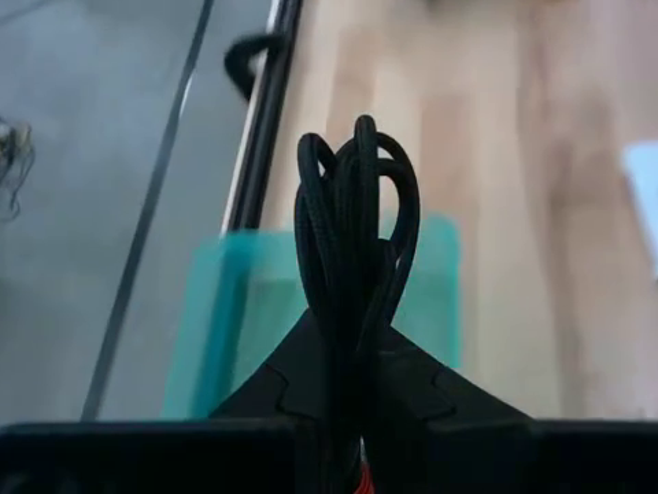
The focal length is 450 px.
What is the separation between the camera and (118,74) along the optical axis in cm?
225.3

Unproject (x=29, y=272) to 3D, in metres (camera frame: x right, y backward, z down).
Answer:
(-1.359, -1.914, 0.115)

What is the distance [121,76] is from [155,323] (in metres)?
1.435

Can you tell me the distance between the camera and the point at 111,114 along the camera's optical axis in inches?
84.22

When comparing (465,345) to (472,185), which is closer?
(465,345)

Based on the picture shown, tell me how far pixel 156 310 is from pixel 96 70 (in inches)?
62.75

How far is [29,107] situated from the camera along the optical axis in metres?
2.499

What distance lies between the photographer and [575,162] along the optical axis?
0.306 m

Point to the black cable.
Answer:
(354,227)

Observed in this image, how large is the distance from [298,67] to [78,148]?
2107 millimetres

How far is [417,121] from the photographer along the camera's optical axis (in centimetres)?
36.9

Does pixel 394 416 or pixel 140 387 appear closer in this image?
pixel 394 416

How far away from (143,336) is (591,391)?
1525 mm

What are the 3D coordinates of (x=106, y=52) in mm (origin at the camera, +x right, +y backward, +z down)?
(-1242, -2389, -1082)

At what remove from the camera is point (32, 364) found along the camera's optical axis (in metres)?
1.676

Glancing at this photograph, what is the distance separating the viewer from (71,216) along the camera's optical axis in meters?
1.953

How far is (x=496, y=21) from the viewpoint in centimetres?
37.8
